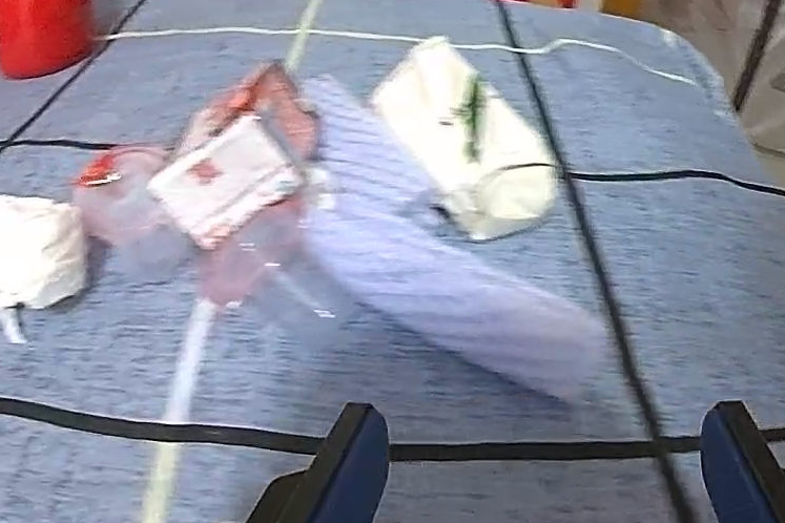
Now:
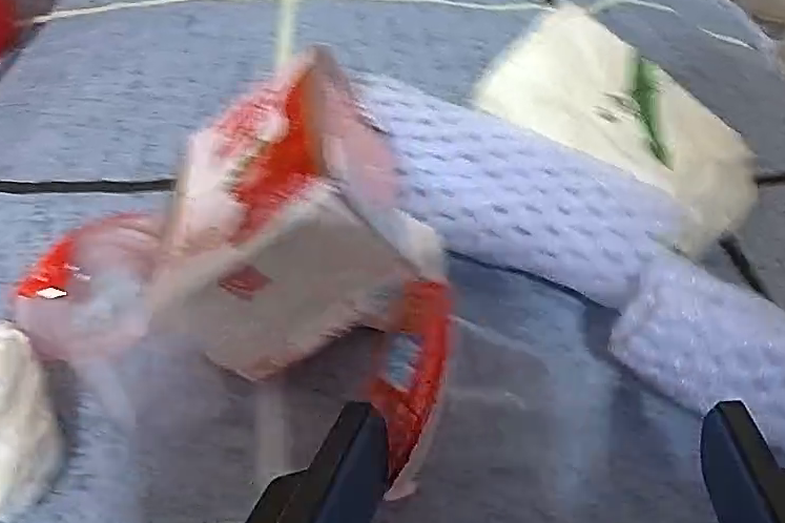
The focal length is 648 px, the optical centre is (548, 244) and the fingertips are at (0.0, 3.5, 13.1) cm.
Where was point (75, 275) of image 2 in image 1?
[112, 176]
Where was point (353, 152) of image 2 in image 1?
[291, 130]
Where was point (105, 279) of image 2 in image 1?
[131, 184]
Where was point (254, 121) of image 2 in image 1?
[231, 101]
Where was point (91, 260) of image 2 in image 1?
[124, 171]
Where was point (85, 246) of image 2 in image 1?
[121, 161]
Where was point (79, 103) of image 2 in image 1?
[133, 97]
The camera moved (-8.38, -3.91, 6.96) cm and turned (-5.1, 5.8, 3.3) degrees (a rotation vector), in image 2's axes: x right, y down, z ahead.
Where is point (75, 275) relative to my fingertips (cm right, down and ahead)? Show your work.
Match in image 1: (112, 176)
Lens distortion: too large to triangulate
Depth by eye ≈ 11.3 cm
Right of the camera ≈ -10.3 cm
Down from the camera ≈ 0.7 cm
Offset = (right, down, depth) - fingertips = (-10.3, 0.7, 11.3) - (0.0, 3.5, 13.1) = (-10.3, -2.8, -1.8) cm
Is that point where the fingertips would close? no
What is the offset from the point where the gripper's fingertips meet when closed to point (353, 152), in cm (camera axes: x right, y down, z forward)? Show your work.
Match in image 1: (291, 130)
Lens distortion: too large to triangulate
Depth by eye ≈ 13.5 cm
Right of the camera ≈ -4.2 cm
Down from the camera ≈ -2.0 cm
Offset = (right, down, depth) - fingertips = (-4.2, -2.0, 13.5) - (0.0, 3.5, 13.1) = (-4.2, -5.5, 0.4) cm
Is that point where the fingertips would close? no
